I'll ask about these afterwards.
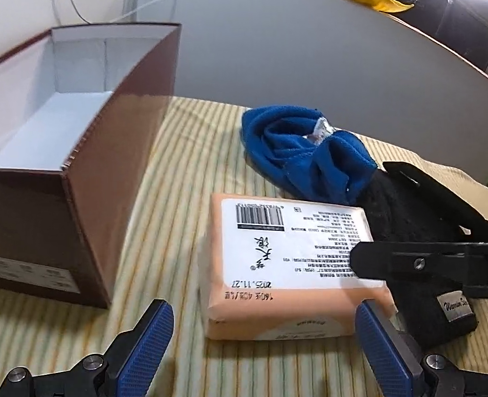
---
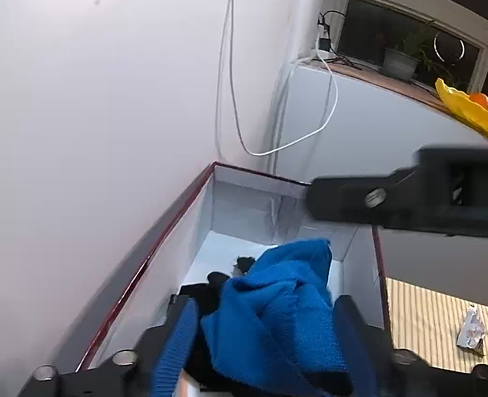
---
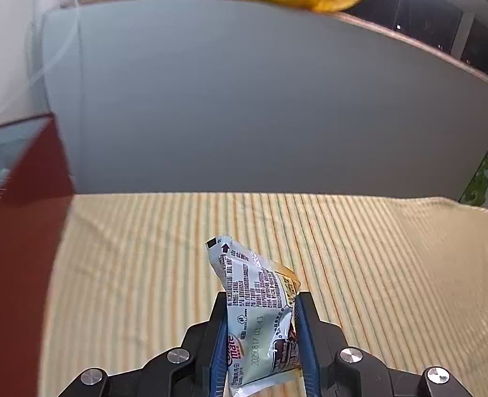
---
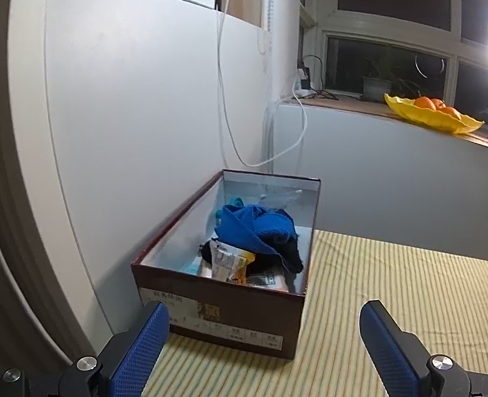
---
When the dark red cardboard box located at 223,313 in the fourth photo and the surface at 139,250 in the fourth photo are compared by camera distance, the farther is the surface at 139,250 in the fourth photo.
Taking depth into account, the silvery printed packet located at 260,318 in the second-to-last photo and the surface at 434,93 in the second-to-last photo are 67.1 centimetres apart.
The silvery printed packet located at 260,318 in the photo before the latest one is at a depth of 10.1 centimetres.
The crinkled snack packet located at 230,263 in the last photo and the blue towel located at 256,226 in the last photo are 5.6 centimetres apart.
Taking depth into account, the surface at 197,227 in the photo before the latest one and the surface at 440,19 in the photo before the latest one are 162.1 centimetres apart.
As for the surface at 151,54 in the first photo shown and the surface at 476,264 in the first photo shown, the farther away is the surface at 151,54 in the first photo shown.
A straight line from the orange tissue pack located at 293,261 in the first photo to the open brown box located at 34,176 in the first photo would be 13.4 centimetres long.
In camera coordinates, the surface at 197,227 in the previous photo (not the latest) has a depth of 27.7 centimetres.
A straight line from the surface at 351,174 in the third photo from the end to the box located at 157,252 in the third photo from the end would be 47.1 centimetres long.
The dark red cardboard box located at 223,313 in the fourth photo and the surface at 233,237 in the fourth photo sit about 9.3 centimetres from each other.
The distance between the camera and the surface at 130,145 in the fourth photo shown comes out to 31.3 centimetres.
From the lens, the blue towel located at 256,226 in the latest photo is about 34.8 centimetres away.
